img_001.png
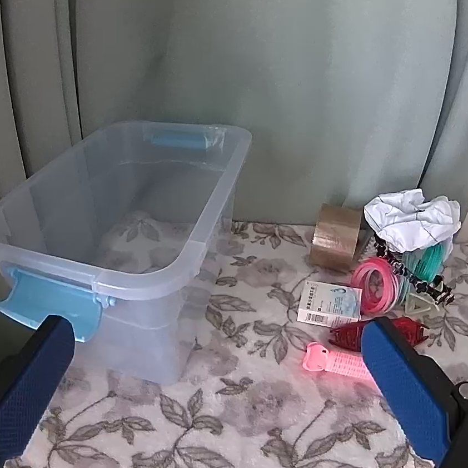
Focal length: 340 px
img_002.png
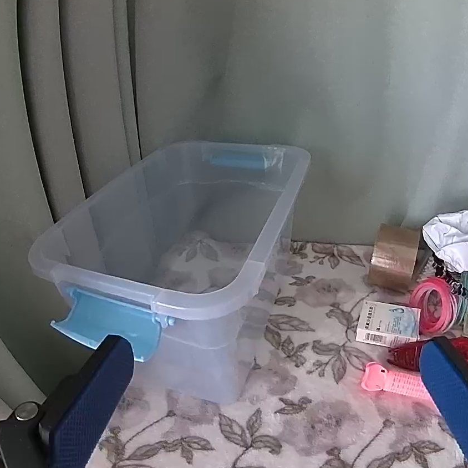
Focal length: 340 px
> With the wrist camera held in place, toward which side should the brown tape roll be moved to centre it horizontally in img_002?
left
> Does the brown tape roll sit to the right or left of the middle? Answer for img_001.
right
